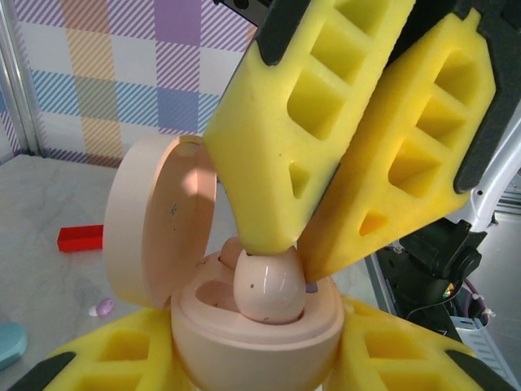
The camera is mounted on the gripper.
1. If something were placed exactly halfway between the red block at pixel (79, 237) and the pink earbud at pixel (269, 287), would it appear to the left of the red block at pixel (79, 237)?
No.
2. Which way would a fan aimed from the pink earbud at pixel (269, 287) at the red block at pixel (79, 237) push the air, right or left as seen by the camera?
Left.
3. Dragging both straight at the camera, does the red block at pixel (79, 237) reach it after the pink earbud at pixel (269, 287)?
Yes.
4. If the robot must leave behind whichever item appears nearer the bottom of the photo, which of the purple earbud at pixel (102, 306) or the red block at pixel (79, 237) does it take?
The red block.
